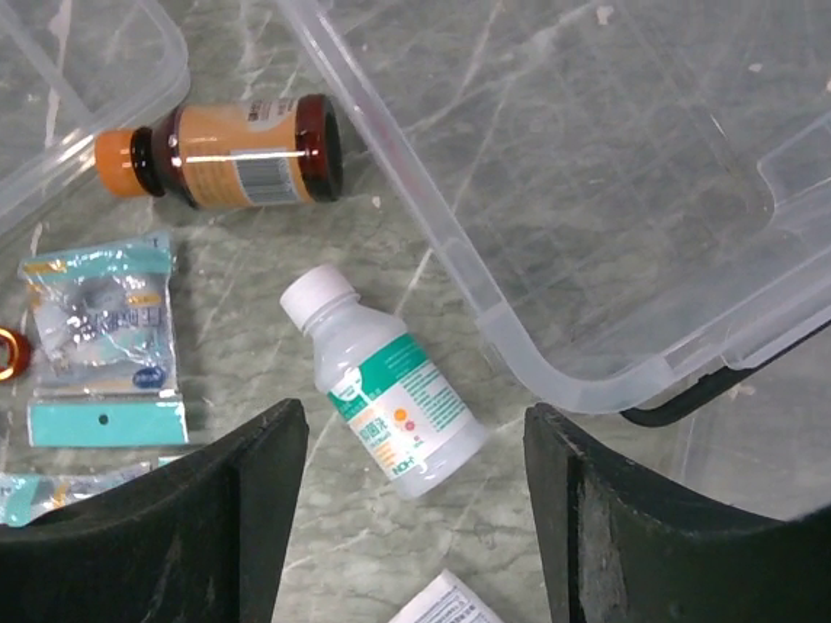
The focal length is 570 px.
- What's the end-to-end length of the small white-capped bottle near <414, 424>?
A) 18.1 cm B) 9.9 cm C) 33.4 cm D) 5.4 cm
- B
- How broad is the small white-capped bottle near <414, 424>?
A) 2.3 cm B) 4.2 cm
- B
- How far from the camera would you say the brown medicine bottle near <249, 153> is?
A) 219.7 cm B) 48.4 cm C) 103.1 cm D) 22.7 cm
- D
